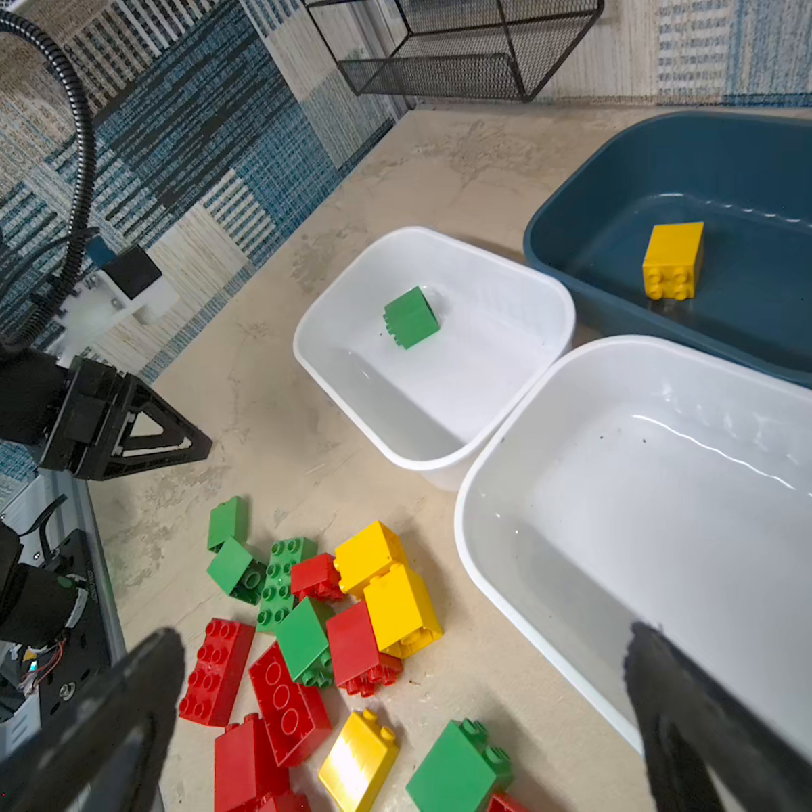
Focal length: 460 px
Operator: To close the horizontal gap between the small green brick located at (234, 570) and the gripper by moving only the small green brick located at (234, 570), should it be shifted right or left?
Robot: Right.
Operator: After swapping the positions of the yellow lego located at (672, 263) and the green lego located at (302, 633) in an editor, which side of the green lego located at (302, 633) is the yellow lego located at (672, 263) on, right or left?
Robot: Left.
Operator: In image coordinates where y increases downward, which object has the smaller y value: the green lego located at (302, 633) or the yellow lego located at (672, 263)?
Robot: The yellow lego.
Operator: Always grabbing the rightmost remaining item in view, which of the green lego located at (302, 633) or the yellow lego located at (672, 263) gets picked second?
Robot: The green lego.
